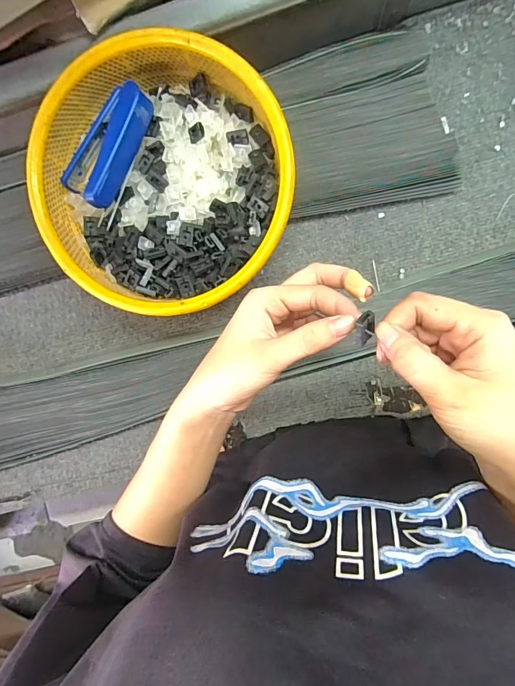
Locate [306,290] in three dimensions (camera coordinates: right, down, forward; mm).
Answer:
(33, -34, 265)

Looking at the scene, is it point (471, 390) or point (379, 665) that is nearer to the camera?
point (379, 665)

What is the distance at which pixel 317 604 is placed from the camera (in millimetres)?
190

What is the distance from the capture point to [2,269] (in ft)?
1.543

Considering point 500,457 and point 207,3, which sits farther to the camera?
point 207,3

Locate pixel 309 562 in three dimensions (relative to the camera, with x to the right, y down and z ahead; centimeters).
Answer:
(2.8, 11.7, 21.1)

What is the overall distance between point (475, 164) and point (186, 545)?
0.443 metres

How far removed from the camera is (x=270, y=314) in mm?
269

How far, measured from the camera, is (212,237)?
376 mm

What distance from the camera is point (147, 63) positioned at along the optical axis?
367mm

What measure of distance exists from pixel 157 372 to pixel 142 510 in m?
0.166

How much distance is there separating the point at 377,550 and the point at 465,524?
2.09 inches

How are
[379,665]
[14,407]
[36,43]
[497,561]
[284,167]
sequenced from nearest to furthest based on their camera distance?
[379,665] → [497,561] → [284,167] → [36,43] → [14,407]

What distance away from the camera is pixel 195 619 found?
0.177 m

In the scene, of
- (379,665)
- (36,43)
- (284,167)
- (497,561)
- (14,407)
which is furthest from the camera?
(14,407)

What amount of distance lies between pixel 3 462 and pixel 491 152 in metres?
0.658

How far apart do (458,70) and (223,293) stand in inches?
13.19

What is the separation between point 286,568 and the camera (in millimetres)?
203

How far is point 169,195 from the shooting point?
1.283 feet

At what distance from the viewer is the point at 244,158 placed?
0.379 m

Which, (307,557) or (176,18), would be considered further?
(176,18)

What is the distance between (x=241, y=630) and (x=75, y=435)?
0.370 m

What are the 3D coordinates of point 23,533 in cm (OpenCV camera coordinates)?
(-99.1, 81.0, 169.1)
